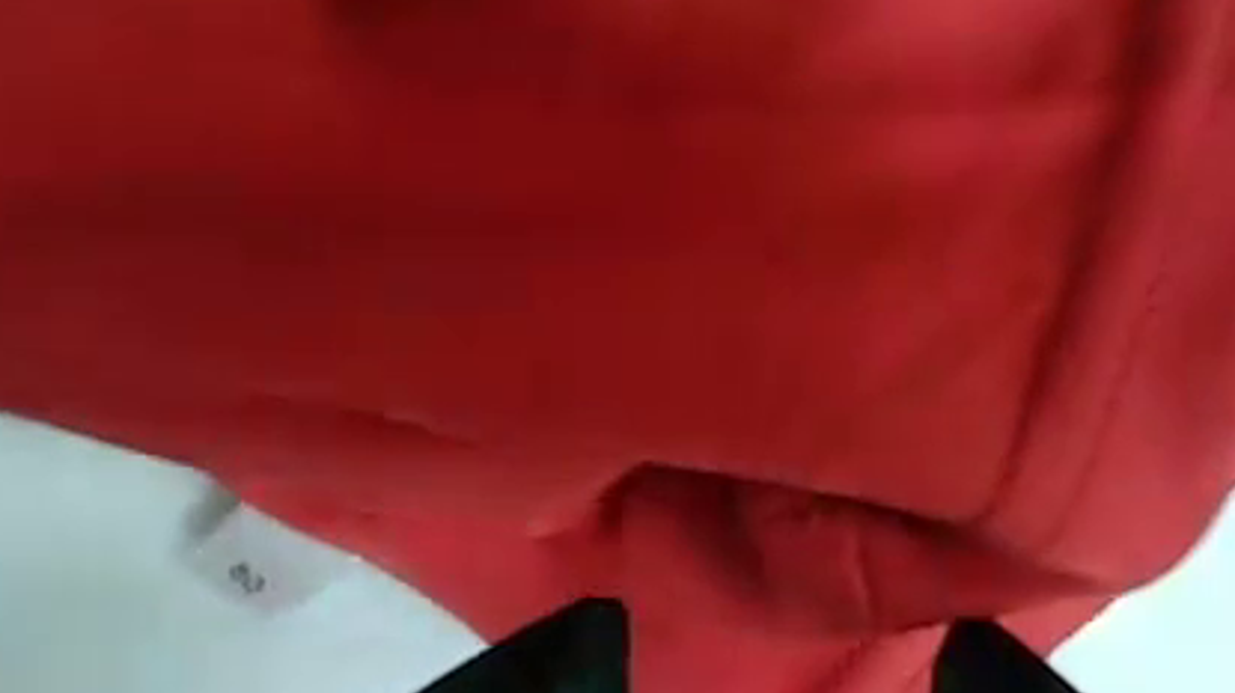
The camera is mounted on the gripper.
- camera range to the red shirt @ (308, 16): 15 cm.
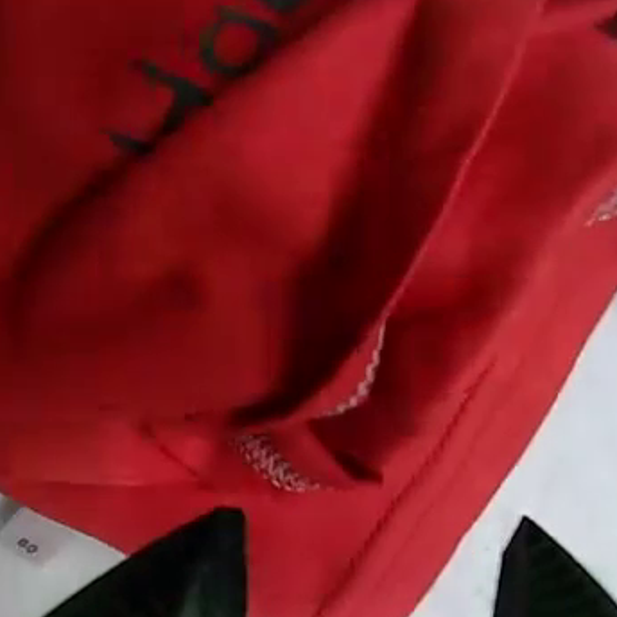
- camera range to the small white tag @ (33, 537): 19 cm.
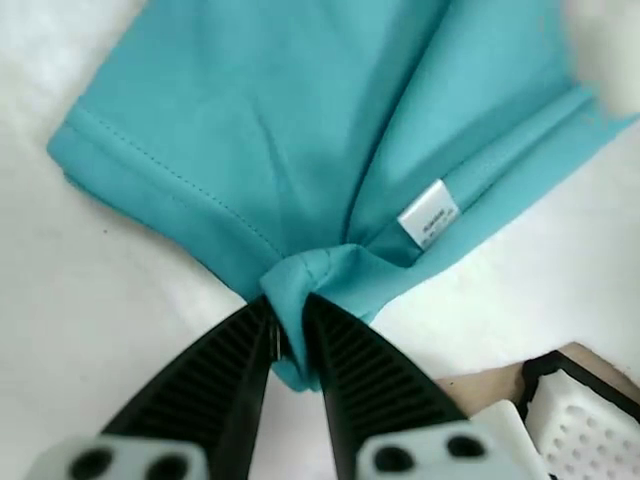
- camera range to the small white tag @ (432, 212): 15 cm.
